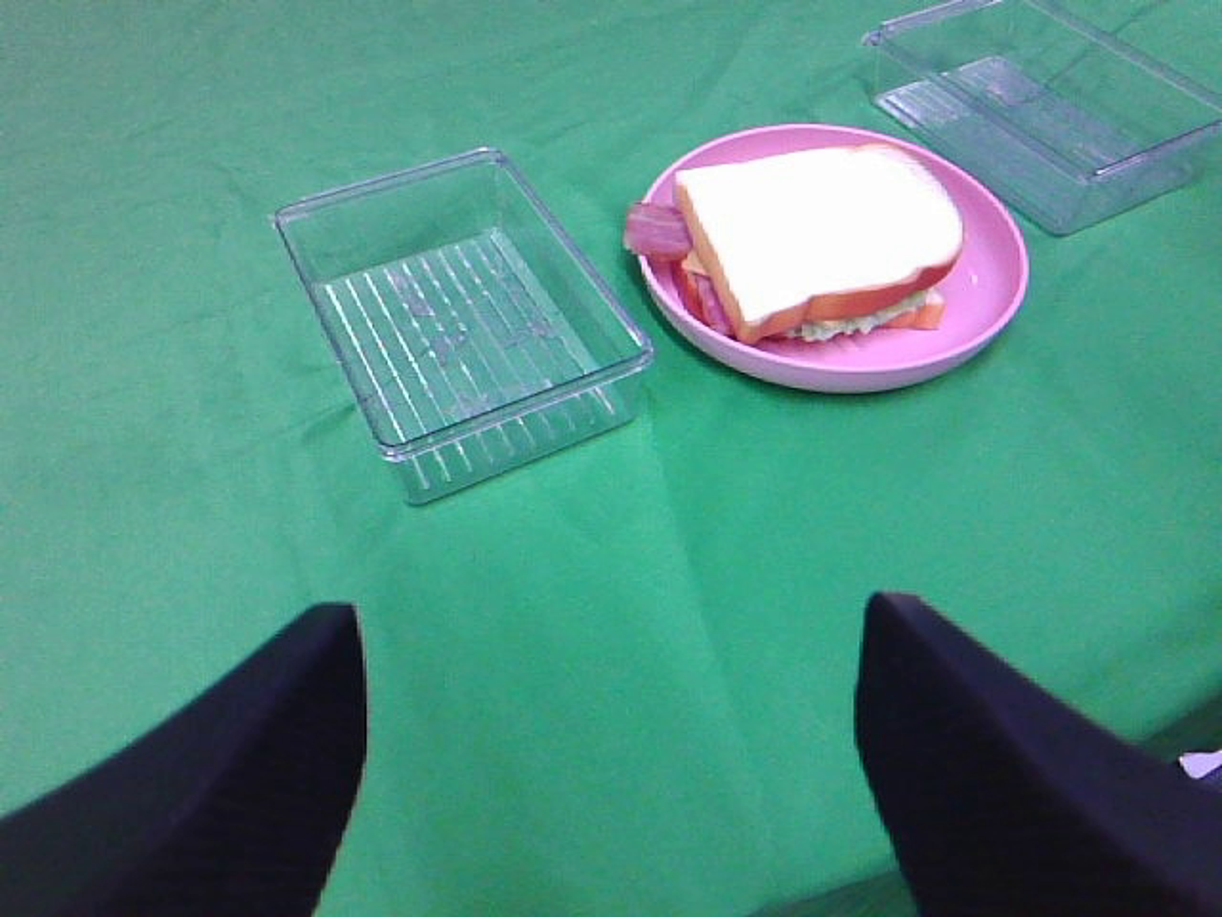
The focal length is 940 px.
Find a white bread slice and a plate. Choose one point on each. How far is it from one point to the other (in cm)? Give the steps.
White bread slice: pixel (825, 234), depth ≈ 48.8 cm
Plate: pixel (986, 285), depth ≈ 51.7 cm
Offset in the image plane ≈ 9.6 cm
Depth offset = 51.7 − 48.8 = 2.9 cm
Total distance = √(offset in the image plane² + depth offset²) = √(9.6² + 2.9²) = 10.0 cm
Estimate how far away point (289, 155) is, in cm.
61.8
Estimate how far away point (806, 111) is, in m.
0.65
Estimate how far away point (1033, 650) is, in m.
0.39
